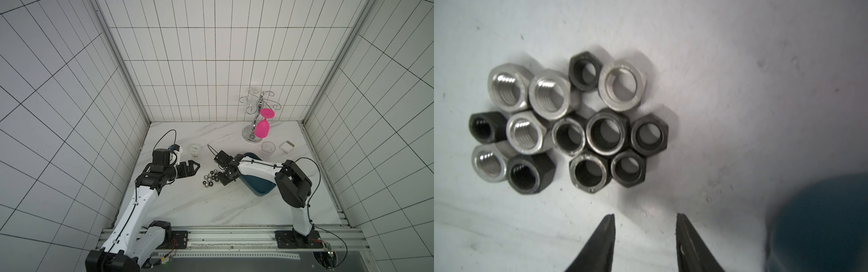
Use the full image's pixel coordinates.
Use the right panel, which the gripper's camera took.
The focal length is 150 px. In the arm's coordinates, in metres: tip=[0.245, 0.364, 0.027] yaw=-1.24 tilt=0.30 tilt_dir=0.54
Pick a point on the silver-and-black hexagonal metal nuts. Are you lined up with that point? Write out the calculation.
Silver-and-black hexagonal metal nuts: at (590, 135)
Spot straight below the gripper: (649, 213)
Offset right in the image: about -0.033 m
Offset up in the image: about 0.052 m
Image right, in the arm's axes = (cos(yaw), sin(yaw)) = (cos(-1.24), sin(-1.24)) = (0.325, -0.946)
Image up, in the arm's axes = (-sin(yaw), cos(yaw)) = (0.946, 0.325)
Move = offset right * image right + offset up * image up = -0.033 * (0.325, -0.946) + 0.052 * (0.946, 0.325) = (0.038, 0.048) m
Goal = tip + move = (0.245, 0.364) + (0.038, 0.048) = (0.283, 0.412) m
Distance to move = sqrt(0.038^2 + 0.048^2) = 0.061 m
Lined up (within 0.02 m)? 0.061 >= 0.02, so no
